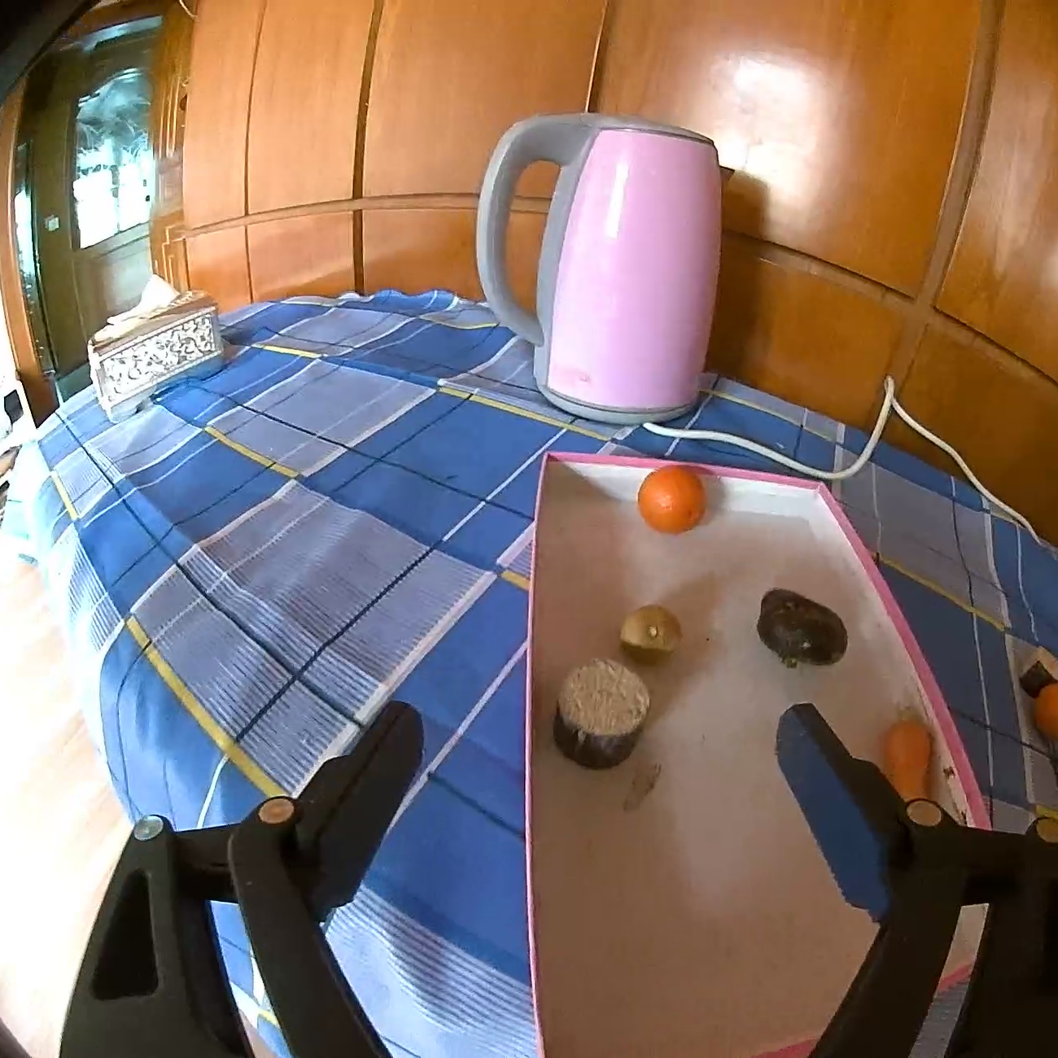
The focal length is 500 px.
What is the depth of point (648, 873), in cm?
15.6
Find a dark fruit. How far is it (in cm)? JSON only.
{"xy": [802, 627], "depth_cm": 21.5}
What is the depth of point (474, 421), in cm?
37.2
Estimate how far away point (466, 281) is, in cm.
58.3
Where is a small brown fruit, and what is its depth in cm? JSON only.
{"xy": [649, 633], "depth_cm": 21.1}
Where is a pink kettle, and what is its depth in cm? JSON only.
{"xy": [627, 269], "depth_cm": 30.9}
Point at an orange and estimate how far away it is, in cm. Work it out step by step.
Pixel: (670, 501)
Edge pixels: (636, 497), (708, 502)
Span in pixels = √((708 - 636)² + (502 - 497)²) = 72 px
Physical span ≈ 4.1 cm
Depth = focal length · physical span / span in pixels = 500 · 4.1 / 72 = 28.5 cm
